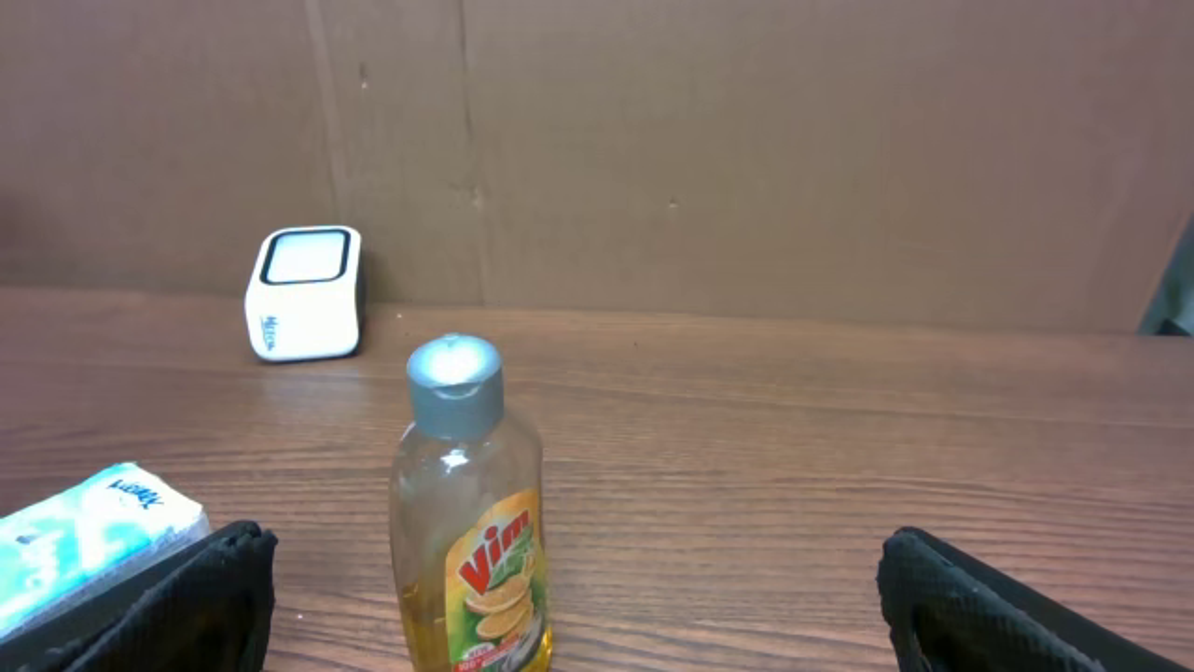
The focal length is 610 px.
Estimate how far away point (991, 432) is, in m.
0.440
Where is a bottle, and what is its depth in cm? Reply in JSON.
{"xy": [467, 514], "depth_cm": 20.6}
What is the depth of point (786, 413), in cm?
46.1
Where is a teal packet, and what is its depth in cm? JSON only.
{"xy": [109, 525], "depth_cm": 19.9}
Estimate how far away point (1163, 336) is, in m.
0.582
